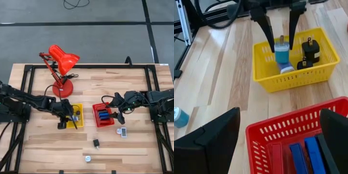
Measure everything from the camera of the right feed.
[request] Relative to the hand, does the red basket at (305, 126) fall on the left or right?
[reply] right
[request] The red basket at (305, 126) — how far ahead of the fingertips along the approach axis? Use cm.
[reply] 11.4 centimeters
